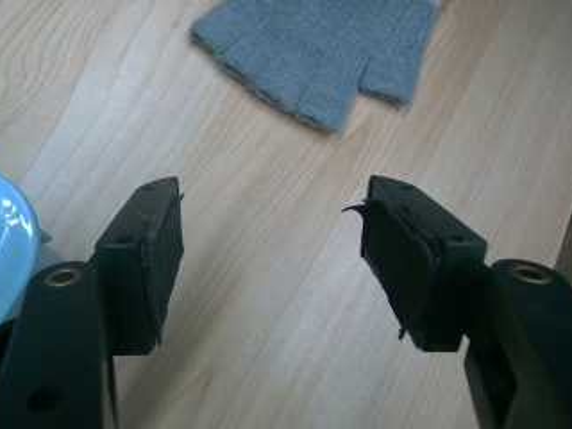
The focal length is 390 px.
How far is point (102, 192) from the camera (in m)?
0.172
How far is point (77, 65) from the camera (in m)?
0.188
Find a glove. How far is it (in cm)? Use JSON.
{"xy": [308, 49], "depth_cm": 20.6}
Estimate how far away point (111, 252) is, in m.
0.077
